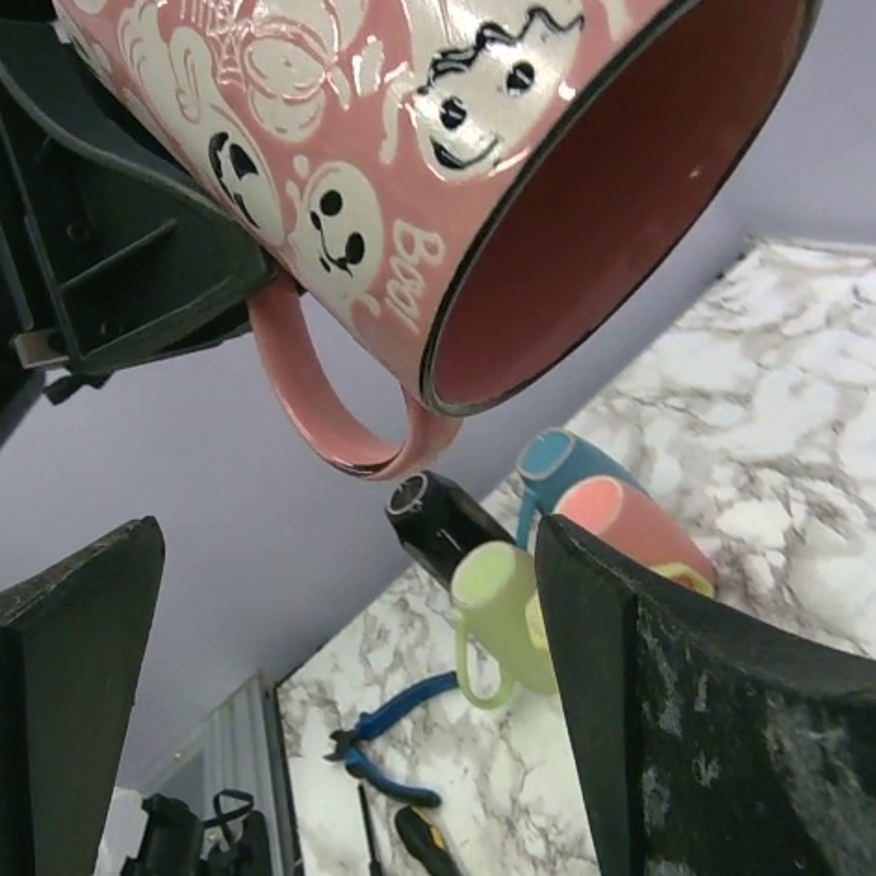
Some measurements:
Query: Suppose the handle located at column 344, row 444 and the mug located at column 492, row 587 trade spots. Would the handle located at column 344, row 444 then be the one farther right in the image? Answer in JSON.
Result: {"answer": "yes"}
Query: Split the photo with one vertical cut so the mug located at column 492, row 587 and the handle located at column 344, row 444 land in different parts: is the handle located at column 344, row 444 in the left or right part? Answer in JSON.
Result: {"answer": "left"}
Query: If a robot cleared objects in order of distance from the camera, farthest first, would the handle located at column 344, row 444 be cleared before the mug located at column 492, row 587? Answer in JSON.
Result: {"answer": "no"}
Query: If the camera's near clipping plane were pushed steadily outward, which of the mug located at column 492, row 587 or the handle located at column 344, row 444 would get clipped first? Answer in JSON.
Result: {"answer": "the handle"}
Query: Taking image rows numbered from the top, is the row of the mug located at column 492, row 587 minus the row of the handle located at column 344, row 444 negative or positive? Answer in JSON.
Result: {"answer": "positive"}
